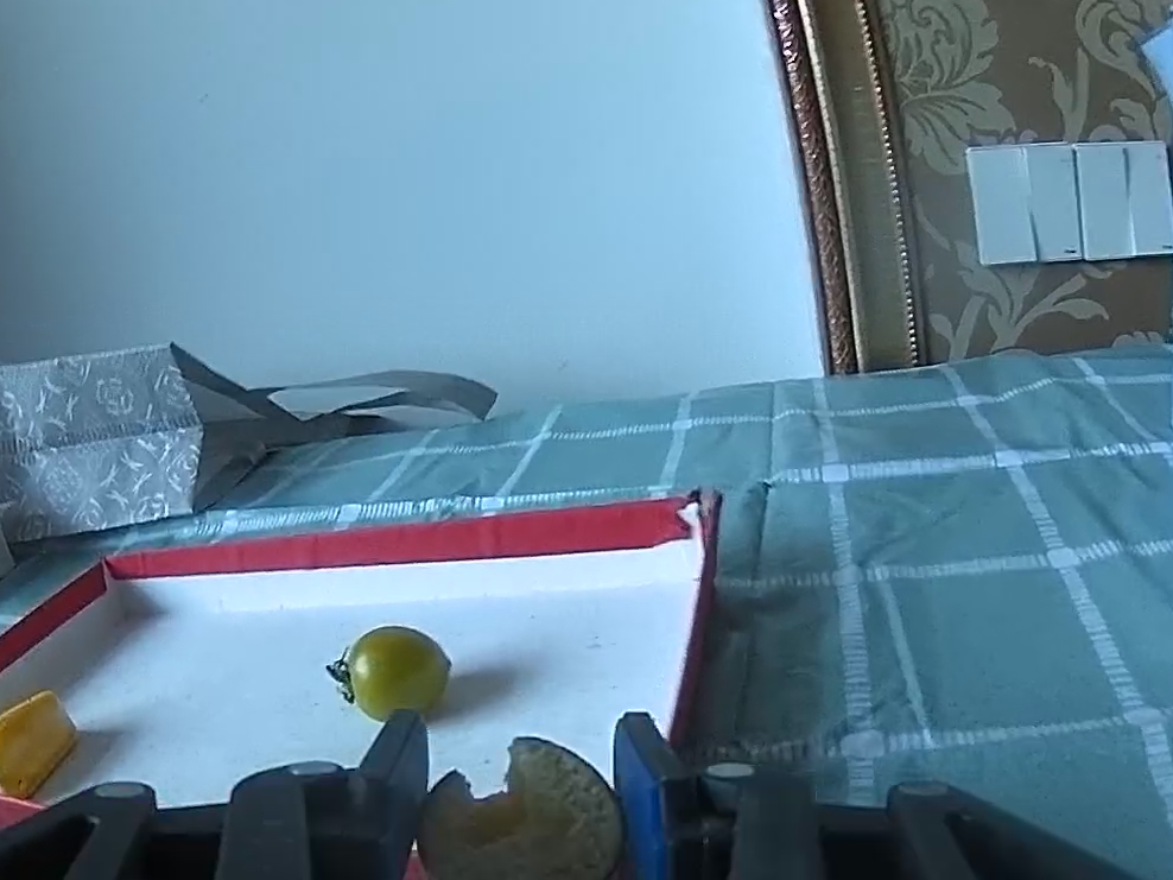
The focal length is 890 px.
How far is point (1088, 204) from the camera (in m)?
0.534
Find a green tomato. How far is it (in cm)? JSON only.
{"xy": [397, 669], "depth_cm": 29.2}
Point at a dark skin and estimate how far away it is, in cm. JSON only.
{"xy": [521, 829], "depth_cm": 12.1}
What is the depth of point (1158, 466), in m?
0.349
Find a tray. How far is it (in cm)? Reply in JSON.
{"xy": [409, 538], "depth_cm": 38.8}
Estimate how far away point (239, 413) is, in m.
0.622
